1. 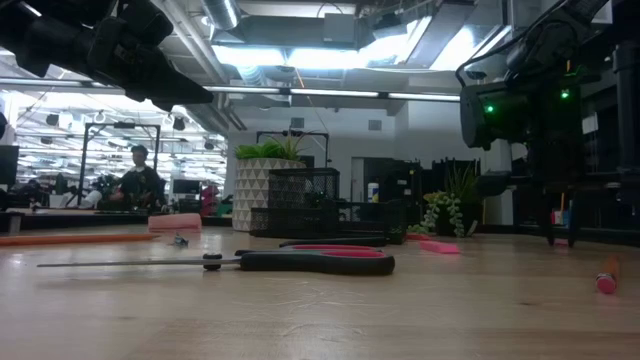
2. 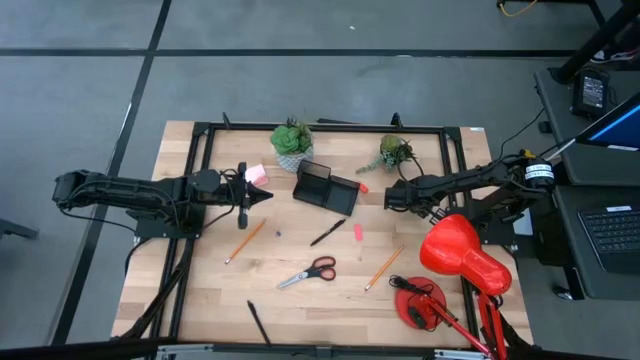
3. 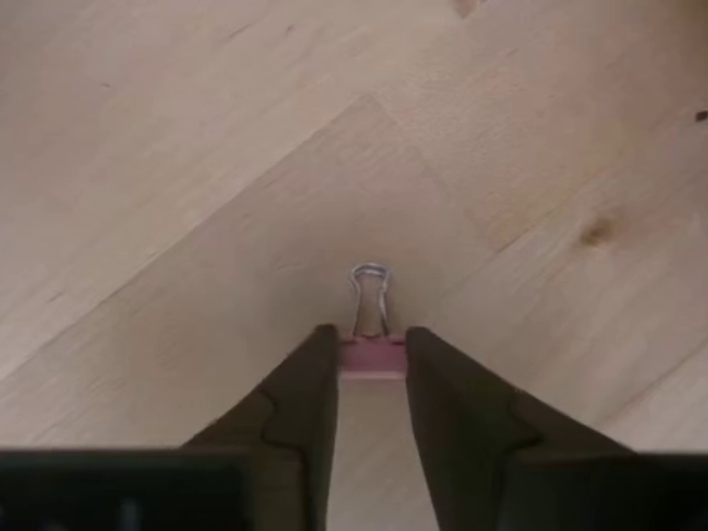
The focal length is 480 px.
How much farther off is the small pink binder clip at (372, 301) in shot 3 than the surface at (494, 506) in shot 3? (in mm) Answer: Approximately 30 mm.
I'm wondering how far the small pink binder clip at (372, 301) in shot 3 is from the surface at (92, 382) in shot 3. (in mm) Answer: The distance is about 64 mm.
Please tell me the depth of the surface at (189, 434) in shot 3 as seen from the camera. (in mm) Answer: Looks like 101 mm.
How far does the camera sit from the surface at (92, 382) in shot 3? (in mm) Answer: Estimated at 101 mm.
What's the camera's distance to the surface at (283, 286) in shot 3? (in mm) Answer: 96 mm or so.
